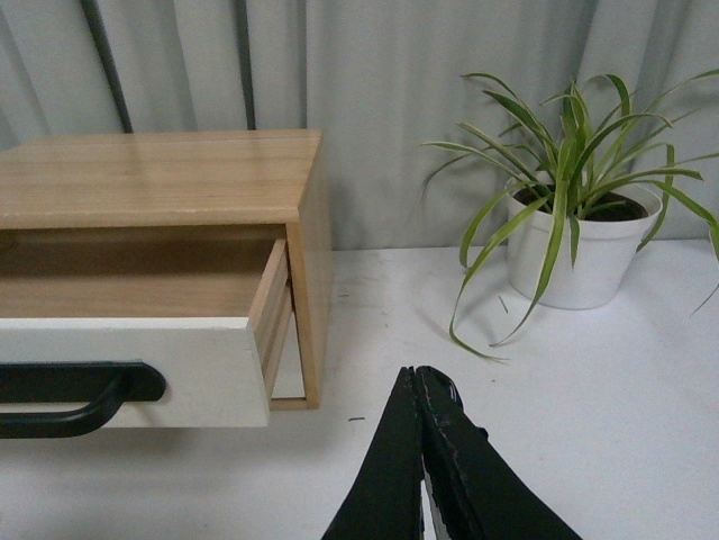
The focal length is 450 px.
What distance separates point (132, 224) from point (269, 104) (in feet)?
1.027

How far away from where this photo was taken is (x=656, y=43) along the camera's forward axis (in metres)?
0.562

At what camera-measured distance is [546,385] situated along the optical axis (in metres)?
0.470

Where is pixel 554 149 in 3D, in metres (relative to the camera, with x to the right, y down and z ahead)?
(0.250, -0.162, 0.572)

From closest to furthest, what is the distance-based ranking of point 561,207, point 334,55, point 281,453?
point 281,453 → point 561,207 → point 334,55

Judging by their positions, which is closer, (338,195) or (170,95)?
(170,95)

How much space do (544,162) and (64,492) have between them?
665 millimetres

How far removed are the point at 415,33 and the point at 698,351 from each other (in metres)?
0.506

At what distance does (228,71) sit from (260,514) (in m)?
0.488

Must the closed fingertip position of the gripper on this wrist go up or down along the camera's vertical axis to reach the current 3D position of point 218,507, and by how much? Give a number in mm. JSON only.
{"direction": "down", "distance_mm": 167}

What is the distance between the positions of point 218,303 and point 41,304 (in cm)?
15.2

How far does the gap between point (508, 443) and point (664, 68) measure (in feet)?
1.702

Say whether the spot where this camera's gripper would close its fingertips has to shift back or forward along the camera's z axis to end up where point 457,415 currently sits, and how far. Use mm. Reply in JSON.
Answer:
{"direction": "back", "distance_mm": 20}

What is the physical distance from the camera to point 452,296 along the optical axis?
0.616 meters

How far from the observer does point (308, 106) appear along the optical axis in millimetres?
582

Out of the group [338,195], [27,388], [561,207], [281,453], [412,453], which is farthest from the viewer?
[338,195]

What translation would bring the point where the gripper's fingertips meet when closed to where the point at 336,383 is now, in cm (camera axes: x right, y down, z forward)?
(-3.3, 9.3, 38.0)

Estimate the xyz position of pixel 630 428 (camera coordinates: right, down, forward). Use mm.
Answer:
(258, 145, 422)

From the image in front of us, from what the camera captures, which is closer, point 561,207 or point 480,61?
point 561,207

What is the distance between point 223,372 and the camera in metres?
0.247

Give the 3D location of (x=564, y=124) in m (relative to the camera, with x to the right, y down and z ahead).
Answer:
(0.263, -0.194, 0.571)

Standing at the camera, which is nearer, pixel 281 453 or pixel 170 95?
pixel 281 453

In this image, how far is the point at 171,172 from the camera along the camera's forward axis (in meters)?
0.412

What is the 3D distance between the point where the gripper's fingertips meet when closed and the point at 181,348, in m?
0.172

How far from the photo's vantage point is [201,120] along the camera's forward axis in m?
0.583

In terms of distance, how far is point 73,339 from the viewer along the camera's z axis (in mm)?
236

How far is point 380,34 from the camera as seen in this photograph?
54.9cm
